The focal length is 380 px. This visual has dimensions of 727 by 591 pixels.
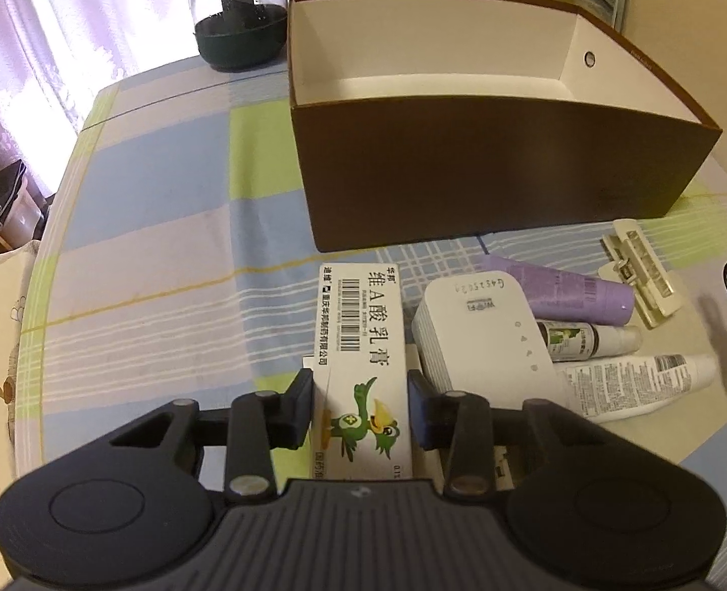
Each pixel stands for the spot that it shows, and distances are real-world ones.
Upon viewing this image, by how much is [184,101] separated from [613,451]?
48.1cm

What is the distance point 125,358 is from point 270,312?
10.8 cm

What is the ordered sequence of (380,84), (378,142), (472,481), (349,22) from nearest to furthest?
(472,481)
(378,142)
(349,22)
(380,84)

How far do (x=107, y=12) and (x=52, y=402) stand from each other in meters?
1.383

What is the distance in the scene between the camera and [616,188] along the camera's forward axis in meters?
0.235

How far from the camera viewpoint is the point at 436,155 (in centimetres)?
19.5

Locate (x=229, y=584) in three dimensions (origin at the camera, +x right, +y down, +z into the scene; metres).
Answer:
(-0.018, 0.040, 0.038)

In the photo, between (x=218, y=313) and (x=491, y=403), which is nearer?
(x=491, y=403)

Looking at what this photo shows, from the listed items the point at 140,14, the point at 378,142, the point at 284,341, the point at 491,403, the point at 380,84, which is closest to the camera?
the point at 491,403

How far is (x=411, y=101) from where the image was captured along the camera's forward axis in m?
0.162

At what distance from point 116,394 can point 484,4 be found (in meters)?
0.490

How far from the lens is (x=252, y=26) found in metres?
0.345

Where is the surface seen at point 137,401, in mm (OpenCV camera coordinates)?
(-144, 68, 203)

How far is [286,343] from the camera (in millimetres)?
226

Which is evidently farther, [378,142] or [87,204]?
[87,204]

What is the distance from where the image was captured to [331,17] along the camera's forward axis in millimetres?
306

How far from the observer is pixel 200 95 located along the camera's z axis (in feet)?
1.220

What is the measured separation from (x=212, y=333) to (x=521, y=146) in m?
0.221

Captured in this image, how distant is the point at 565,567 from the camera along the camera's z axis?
0.038 m

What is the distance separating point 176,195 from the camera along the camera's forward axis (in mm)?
289

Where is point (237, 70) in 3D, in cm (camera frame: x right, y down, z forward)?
(-16.1, -28.5, 39.9)

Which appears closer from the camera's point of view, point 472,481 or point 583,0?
point 472,481

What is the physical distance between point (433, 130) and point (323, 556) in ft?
0.610
